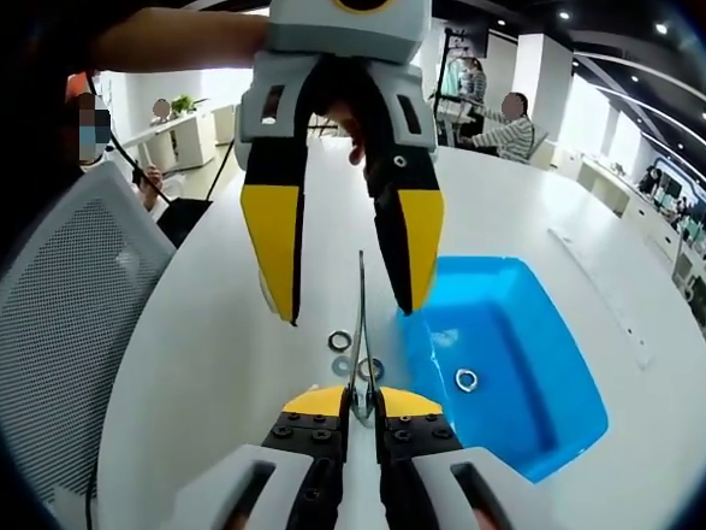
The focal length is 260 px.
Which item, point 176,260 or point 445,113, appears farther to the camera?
point 445,113

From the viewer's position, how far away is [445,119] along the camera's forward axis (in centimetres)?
181.5

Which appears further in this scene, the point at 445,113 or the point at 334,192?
the point at 445,113

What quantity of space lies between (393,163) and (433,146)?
0.025m

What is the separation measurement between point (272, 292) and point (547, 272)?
13.09 inches

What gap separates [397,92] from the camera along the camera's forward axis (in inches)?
3.94

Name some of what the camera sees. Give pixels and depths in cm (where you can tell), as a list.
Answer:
- blue container [526,395]: 14.5 cm
- tweezers [362,311]

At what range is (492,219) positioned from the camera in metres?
0.351

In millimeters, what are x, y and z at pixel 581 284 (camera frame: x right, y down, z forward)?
(317, 24, 246)

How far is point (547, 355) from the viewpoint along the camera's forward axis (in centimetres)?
14.6

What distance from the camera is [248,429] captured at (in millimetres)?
131

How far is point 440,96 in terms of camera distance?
1.469 metres

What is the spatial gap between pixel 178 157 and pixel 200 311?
3647 mm

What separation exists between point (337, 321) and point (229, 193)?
316 millimetres

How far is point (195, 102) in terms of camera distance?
9.084 ft

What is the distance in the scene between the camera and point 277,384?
0.159m

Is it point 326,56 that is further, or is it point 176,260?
point 176,260

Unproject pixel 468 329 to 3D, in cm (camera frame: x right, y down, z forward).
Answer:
(9.8, 5.4, 19.6)
